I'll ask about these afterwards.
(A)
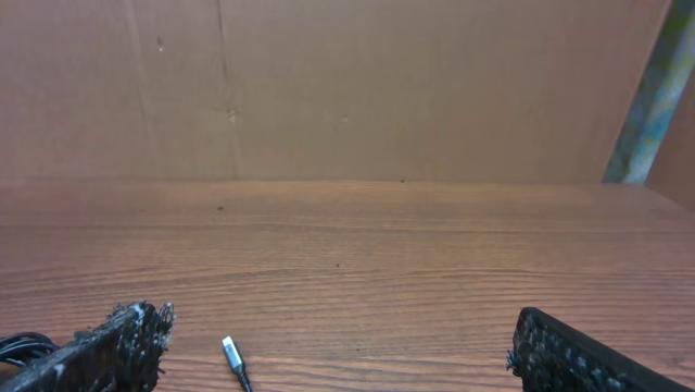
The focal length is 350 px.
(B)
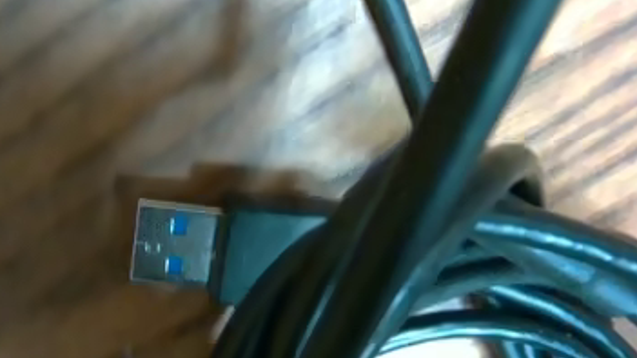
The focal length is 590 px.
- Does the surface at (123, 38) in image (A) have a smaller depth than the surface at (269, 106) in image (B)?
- No
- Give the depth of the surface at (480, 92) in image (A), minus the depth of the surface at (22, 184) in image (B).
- 0.499m
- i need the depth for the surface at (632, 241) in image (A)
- 0.466m
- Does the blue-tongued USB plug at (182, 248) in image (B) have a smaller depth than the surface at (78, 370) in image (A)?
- No
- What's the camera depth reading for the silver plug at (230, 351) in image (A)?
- 0.299m
